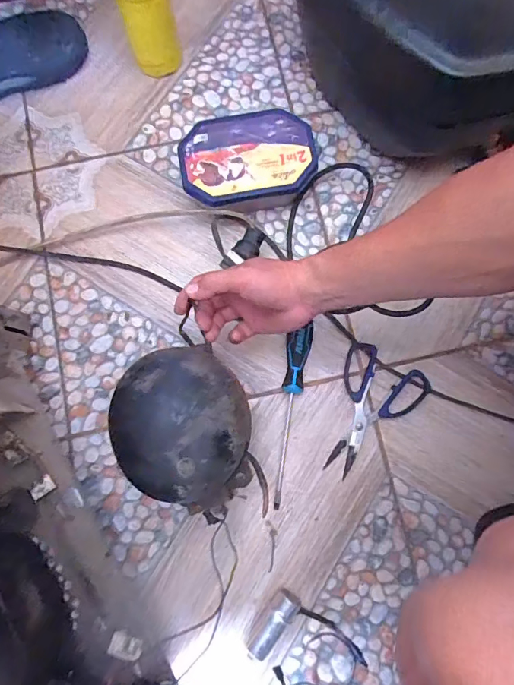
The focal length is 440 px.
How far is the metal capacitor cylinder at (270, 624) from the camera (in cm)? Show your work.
Edges: (293, 594), (249, 656)
Real size across the view ~ 9.1 cm
Size in the image = sqrt((293 - 249)**2 + (656 - 594)**2) = 76 px
Depth = focal length * real size / size in the image = 440 * 9.1 / 76 = 52.7 cm
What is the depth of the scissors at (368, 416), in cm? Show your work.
Edges: (402, 375), (343, 479)
Real size across the view ~ 15.8 cm
Size in the image = sqrt((402 - 343)**2 + (479 - 375)**2) = 120 px
Depth = focal length * real size / size in the image = 440 * 15.8 / 120 = 57.9 cm
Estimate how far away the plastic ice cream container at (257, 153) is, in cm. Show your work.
Edges: (178, 156), (318, 156)
Real size across the view ~ 19.9 cm
Size in the image = 318 - 178 = 140 px
Depth = focal length * real size / size in the image = 440 * 19.9 / 140 = 62.5 cm
